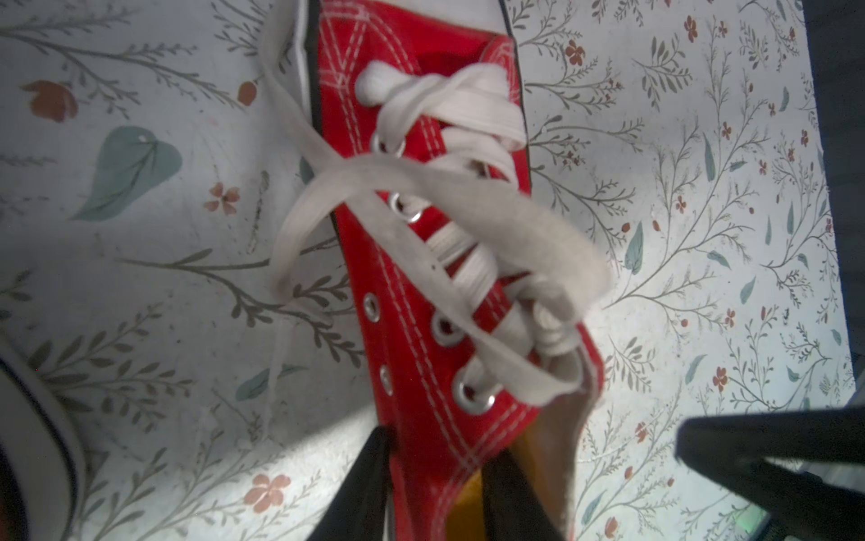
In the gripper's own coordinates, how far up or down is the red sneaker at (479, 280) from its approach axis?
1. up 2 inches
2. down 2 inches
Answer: 1. up 2 inches
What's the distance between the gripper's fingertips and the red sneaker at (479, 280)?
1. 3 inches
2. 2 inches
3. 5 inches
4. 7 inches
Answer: 2. 2 inches
